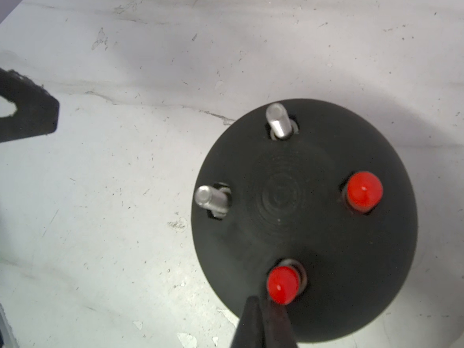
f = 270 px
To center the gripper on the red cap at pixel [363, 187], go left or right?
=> right
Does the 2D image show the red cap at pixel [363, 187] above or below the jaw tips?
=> above
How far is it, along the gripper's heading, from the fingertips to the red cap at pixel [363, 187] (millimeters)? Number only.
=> 10
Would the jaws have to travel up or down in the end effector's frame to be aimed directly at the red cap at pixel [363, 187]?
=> up
